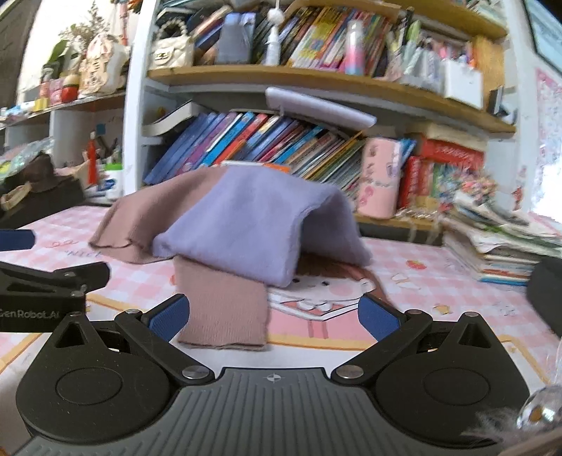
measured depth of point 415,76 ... 40.3 cm
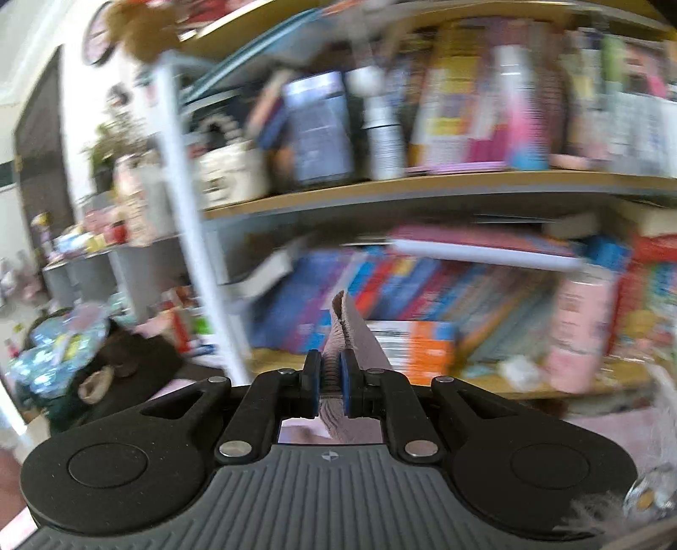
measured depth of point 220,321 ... 49.5 cm
